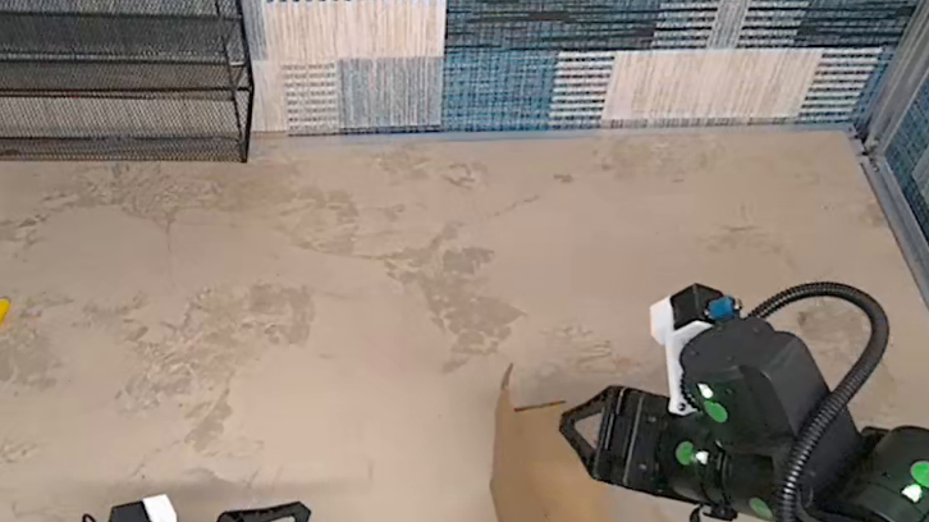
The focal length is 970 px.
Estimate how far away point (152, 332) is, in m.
1.061
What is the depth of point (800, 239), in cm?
114.3
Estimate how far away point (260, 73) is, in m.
1.191
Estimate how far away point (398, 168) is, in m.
1.217
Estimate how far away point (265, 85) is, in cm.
121.4
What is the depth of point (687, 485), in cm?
63.0
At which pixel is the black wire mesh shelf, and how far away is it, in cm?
(56, 14), 112.6 cm
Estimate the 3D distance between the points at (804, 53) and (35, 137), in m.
0.974
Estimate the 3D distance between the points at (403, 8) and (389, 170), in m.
0.200
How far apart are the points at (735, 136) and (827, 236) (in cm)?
18.4
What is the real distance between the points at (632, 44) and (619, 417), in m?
0.662
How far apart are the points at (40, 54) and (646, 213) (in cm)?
75.4
